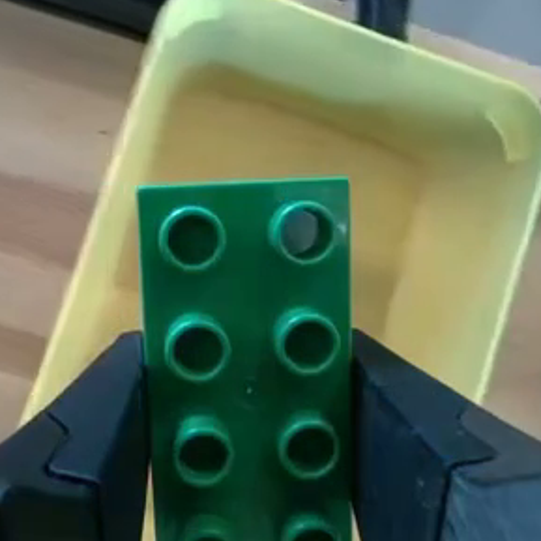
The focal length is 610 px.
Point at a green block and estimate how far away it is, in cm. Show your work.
Location: (244, 375)
Opposite edges: (148, 386), (348, 377)
Size in the image = √((348 - 148)² + (386 - 377)²) = 200 px
Real size ≈ 2.9 cm
Distance from the camera = focal length · real size / size in the image = 610 · 2.9 / 200 = 8.8 cm
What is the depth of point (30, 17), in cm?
24.5
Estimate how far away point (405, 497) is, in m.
0.070
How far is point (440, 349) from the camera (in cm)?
21.2
